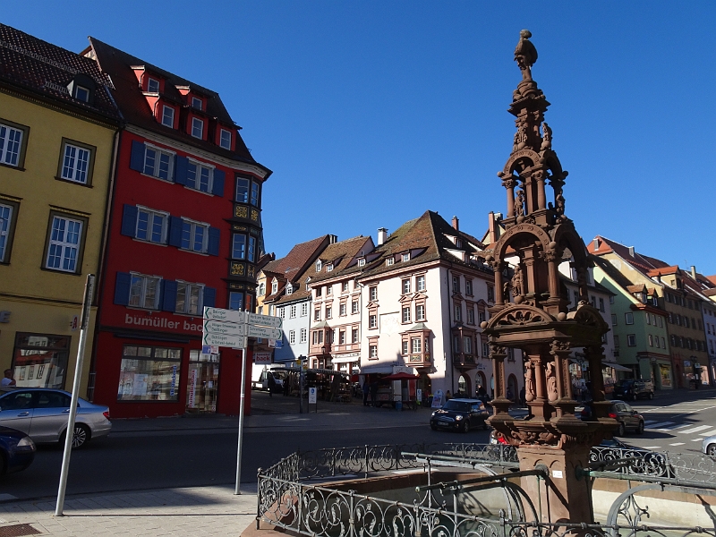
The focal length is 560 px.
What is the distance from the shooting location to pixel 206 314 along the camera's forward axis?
936cm

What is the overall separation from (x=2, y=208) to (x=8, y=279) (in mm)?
2887

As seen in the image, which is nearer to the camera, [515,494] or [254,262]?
[515,494]

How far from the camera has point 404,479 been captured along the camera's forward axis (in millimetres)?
9344

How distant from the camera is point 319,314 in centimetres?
5491

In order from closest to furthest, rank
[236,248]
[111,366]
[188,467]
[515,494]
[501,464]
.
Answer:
[515,494]
[501,464]
[188,467]
[111,366]
[236,248]

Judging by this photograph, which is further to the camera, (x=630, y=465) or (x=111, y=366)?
(x=111, y=366)

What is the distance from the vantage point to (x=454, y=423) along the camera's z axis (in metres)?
24.6

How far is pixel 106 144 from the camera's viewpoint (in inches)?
1000

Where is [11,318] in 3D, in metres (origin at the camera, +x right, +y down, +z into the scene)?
(-13.32, 1.91, 21.45)

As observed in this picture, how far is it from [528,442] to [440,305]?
36170 millimetres

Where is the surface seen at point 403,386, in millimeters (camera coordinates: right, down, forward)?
(3538, 9212, 43719)

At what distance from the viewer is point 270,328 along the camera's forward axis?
402 inches

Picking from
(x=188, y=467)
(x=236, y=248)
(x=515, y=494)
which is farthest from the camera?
(x=236, y=248)

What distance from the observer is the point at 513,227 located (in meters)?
8.67

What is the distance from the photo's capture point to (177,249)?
27.1 m

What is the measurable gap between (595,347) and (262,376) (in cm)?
4444

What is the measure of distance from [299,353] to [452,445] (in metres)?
44.8

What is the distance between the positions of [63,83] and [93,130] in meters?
2.69

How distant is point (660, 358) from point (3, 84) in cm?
6877

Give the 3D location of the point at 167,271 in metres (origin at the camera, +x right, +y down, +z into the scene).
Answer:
(-9.07, 0.15, 26.64)

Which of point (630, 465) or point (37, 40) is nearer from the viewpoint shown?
point (630, 465)

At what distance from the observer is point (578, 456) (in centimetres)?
782
